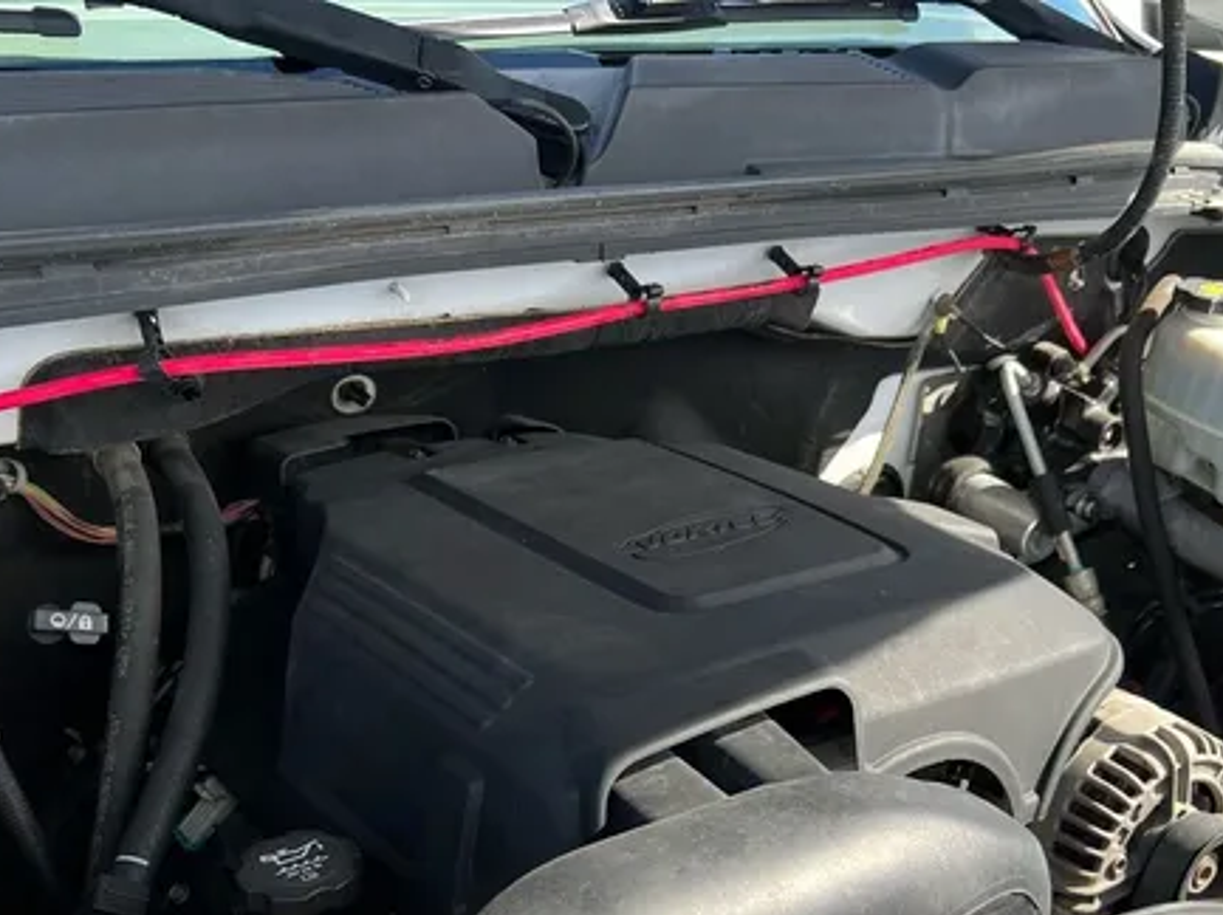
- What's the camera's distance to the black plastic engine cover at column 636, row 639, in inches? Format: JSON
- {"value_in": 55.2}
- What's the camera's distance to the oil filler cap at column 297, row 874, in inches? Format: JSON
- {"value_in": 53.3}
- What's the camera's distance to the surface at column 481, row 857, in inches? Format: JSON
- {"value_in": 53.7}
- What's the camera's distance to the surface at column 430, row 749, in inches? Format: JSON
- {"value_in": 54.7}
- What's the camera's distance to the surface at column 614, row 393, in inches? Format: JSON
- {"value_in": 69.7}
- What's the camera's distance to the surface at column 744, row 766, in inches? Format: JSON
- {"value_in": 53.6}
